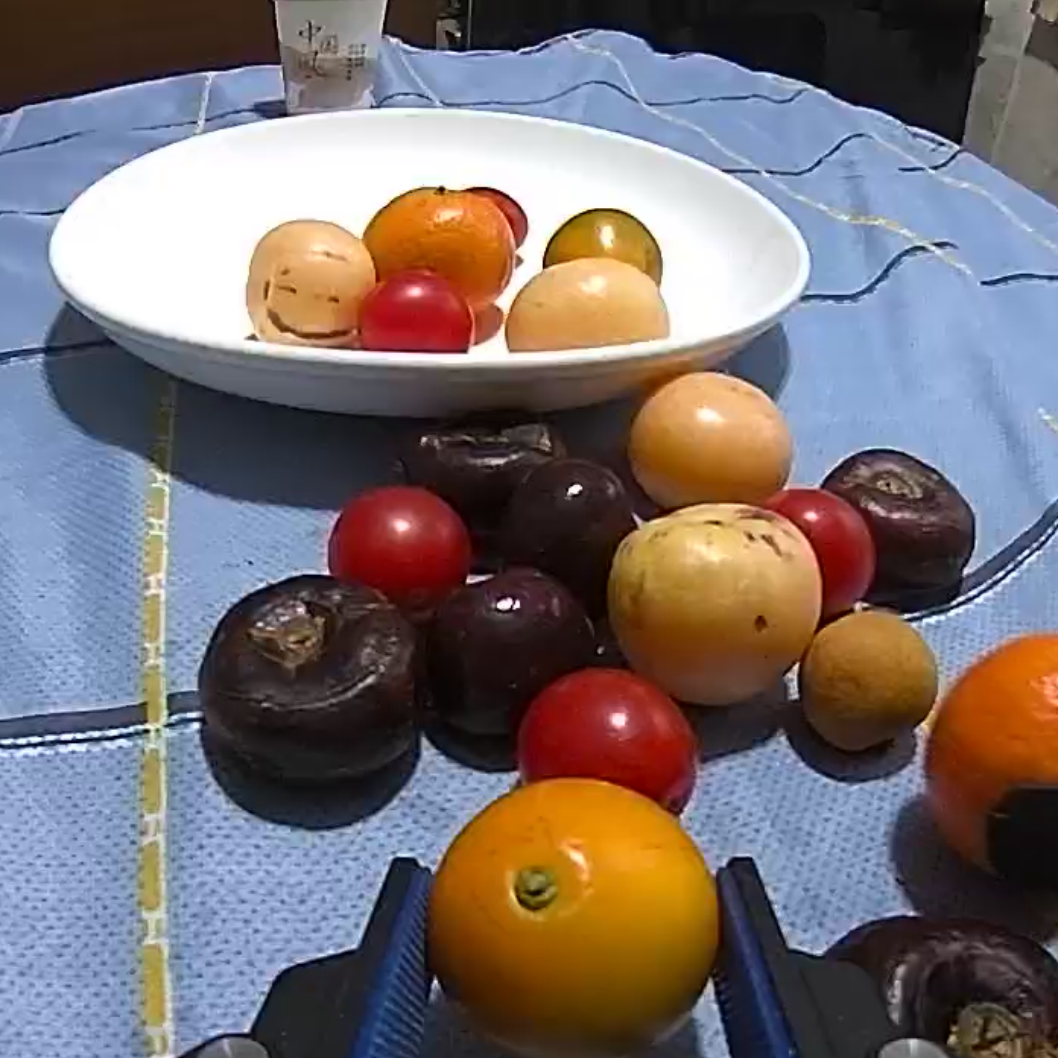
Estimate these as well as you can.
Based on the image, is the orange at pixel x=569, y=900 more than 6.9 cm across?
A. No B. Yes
A.
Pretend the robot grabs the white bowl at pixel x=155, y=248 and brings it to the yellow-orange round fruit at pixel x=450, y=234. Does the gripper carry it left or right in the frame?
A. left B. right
B.
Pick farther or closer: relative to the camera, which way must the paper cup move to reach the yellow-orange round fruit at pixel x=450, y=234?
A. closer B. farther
A.
